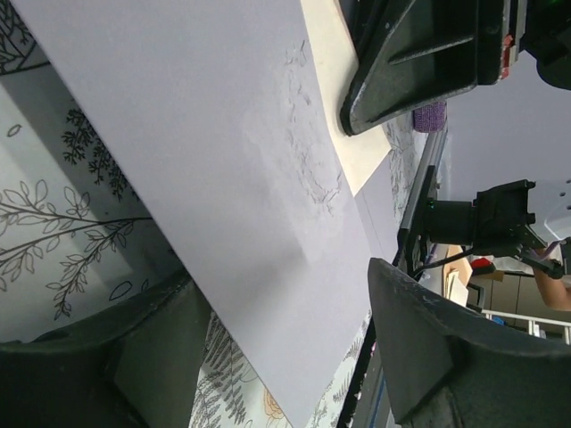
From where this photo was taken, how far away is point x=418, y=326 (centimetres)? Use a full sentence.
Point x=418, y=326 is at a depth of 9 cm.
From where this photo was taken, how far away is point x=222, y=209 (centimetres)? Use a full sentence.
Point x=222, y=209 is at a depth of 12 cm.
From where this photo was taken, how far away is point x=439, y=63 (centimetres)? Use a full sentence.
Point x=439, y=63 is at a depth of 19 cm.
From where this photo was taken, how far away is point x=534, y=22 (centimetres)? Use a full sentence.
Point x=534, y=22 is at a depth of 25 cm.
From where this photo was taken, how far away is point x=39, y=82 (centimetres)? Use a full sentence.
Point x=39, y=82 is at a depth of 10 cm.
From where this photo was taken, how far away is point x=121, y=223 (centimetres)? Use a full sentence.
Point x=121, y=223 is at a depth of 12 cm.
